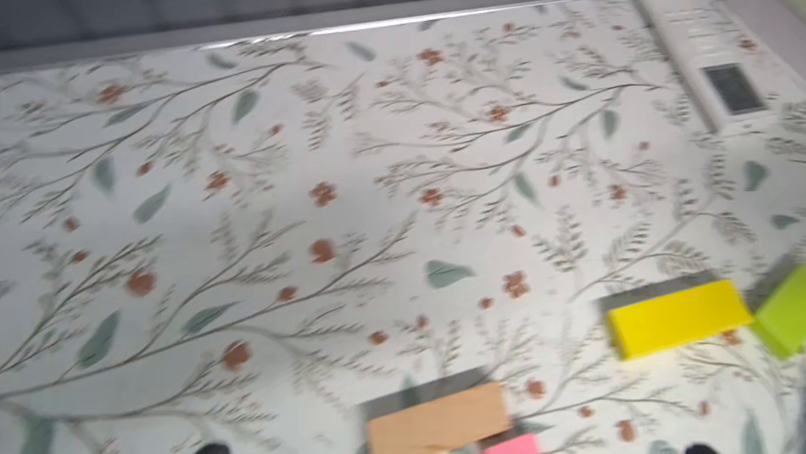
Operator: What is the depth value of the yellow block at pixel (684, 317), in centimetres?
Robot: 29.3
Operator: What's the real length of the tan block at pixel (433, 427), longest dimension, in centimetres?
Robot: 7.3
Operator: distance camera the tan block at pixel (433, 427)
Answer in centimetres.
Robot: 24.8
